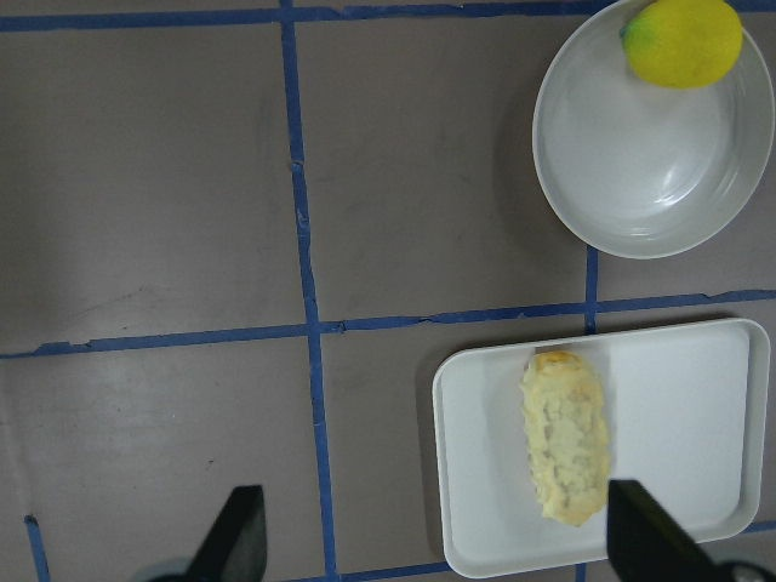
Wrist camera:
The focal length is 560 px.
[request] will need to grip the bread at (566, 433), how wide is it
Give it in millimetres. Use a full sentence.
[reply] From the image, the width of the bread at (566, 433) is estimated at 66 millimetres.
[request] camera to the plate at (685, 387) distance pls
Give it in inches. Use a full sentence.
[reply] Measured from the camera, the plate at (685, 387) is 20.1 inches away.
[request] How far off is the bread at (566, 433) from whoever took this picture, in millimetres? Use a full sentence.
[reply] From where the picture was taken, the bread at (566, 433) is about 460 millimetres away.
